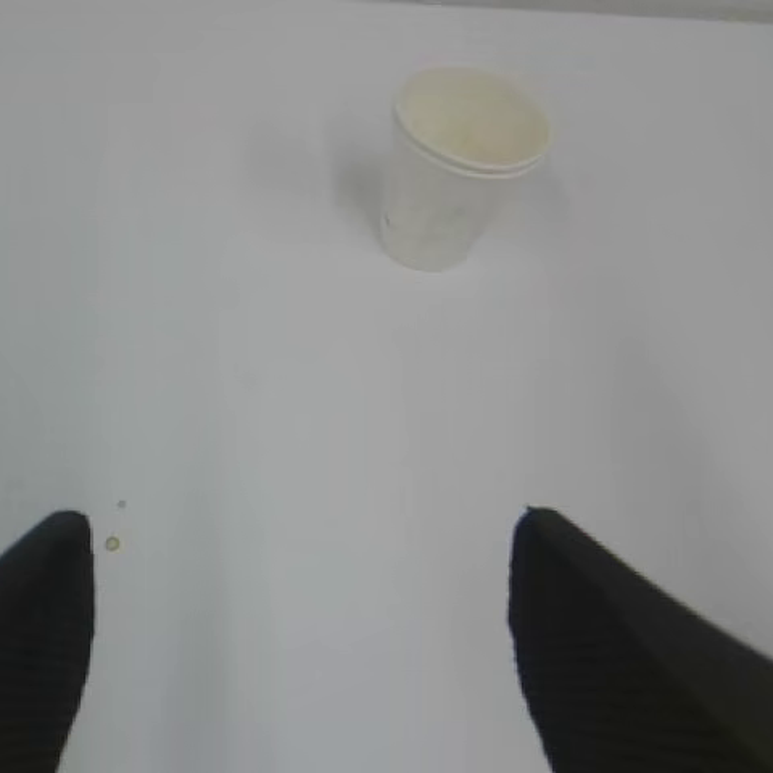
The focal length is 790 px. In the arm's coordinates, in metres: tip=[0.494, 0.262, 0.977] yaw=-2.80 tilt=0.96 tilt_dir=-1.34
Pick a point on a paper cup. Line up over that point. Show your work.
Paper cup: at (462, 166)
Where the gripper would land: (208, 756)
Gap right in the image ≈ 0.095 m
Gap up in the image ≈ 0.234 m
Image right, in the arm's axes = (cos(yaw), sin(yaw)) = (cos(-2.80), sin(-2.80)) = (-0.942, -0.335)
Image up, in the arm's axes = (-sin(yaw), cos(yaw)) = (0.335, -0.942)
Move = gap right × image right + gap up × image up = 0.095 × (-0.942, -0.335) + 0.234 × (0.335, -0.942) = (-0.011, -0.252) m
New position = tip + move = (0.494, 0.262) + (-0.011, -0.252) = (0.483, 0.010) m
Length of the move = √((-0.011)² + (-0.252)²) = 0.252 m
Lined up before the move (within 0.02 m)? 0.252 ≥ 0.02, so no
